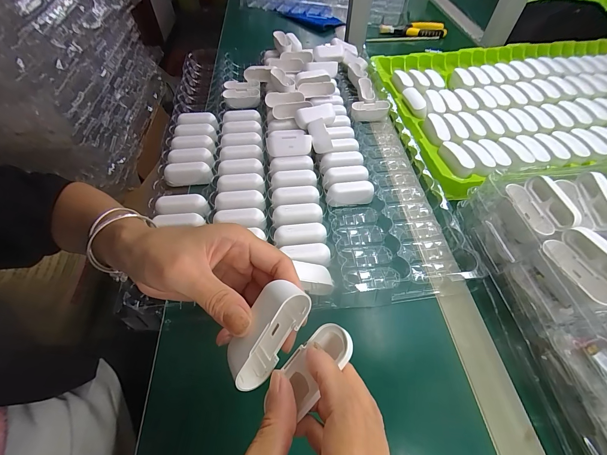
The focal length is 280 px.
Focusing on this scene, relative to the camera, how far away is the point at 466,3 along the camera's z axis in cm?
95.1

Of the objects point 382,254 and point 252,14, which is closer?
point 382,254

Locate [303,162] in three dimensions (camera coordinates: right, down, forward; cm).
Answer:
(0.0, -9.4, 40.3)

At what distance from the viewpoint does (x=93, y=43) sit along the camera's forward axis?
72.6 centimetres

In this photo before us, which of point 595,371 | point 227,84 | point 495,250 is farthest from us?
point 227,84

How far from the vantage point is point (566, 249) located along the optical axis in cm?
25.9

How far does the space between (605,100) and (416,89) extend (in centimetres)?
31.3

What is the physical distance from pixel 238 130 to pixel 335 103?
17.6 centimetres

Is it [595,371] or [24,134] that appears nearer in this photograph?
[595,371]

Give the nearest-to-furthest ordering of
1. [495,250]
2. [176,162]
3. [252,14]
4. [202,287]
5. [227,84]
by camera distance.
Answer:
[202,287] < [495,250] < [176,162] < [227,84] < [252,14]

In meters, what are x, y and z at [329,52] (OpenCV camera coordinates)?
(0.053, -0.365, 0.580)

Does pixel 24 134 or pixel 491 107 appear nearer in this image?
pixel 491 107

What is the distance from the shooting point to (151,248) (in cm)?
18.5

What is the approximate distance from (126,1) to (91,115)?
422mm

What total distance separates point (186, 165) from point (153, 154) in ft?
2.377

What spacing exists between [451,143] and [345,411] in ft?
1.370

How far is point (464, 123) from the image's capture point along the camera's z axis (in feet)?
1.475

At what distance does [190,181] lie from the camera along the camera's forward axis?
398mm

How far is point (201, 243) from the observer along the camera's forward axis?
190 mm

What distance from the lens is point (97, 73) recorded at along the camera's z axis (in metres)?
0.741

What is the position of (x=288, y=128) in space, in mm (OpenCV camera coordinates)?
(-25, -160, 450)

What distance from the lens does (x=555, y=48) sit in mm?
621

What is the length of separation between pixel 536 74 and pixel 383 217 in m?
0.459
